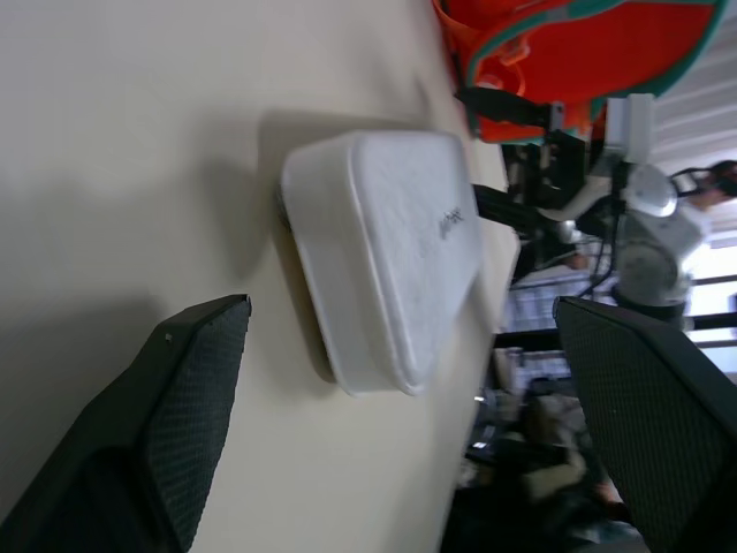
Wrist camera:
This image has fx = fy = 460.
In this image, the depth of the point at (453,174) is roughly 22.3 cm.
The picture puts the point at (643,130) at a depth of 24.2 cm.
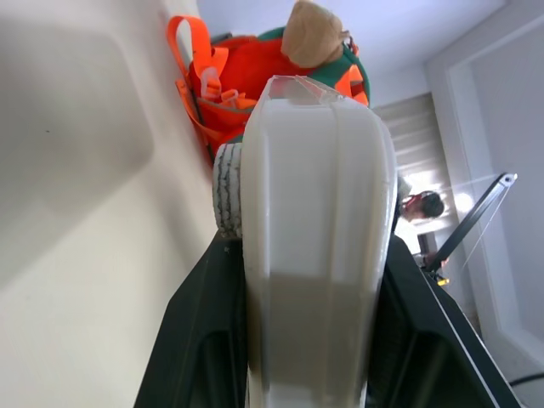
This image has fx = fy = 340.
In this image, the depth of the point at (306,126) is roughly 6.0 cm.
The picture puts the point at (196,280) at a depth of 6.2 cm.
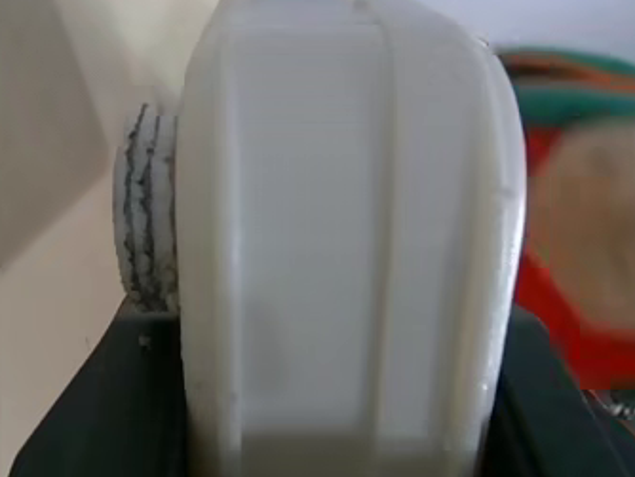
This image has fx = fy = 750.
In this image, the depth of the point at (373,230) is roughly 6.1 cm.
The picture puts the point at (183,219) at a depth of 6.2 cm.
